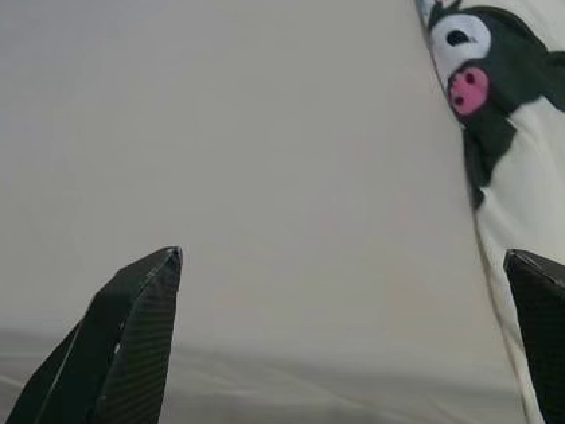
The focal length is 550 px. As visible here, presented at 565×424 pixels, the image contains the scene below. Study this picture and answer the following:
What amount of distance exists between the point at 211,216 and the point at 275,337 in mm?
112

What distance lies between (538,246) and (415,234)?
81mm

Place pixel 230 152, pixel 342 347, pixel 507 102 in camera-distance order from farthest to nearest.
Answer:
pixel 230 152
pixel 507 102
pixel 342 347

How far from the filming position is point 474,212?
392 mm

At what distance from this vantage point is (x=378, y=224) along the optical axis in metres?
0.403

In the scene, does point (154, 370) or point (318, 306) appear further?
point (318, 306)

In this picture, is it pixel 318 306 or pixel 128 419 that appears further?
pixel 318 306

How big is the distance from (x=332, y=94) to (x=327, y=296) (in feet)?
0.657

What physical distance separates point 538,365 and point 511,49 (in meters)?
0.409

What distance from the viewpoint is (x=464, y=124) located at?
1.436ft

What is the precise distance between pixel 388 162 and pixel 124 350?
0.375m

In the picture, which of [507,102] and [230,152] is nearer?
[507,102]

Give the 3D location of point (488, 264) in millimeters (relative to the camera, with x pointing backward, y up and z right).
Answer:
(-365, -35, 137)

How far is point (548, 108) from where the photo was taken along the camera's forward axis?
1.383 feet

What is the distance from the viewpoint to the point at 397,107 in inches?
18.50

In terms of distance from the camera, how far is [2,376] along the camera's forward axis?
0.451 metres

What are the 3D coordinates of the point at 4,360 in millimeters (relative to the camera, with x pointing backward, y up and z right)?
(-434, -113, -212)

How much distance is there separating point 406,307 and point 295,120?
7.79 inches

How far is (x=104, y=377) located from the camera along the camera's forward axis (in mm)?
74

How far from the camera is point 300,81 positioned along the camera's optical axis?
514mm

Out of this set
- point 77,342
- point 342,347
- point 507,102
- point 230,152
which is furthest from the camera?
point 230,152

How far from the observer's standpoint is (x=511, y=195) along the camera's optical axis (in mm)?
384

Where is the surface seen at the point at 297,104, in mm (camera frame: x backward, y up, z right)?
(-496, 96, 14)
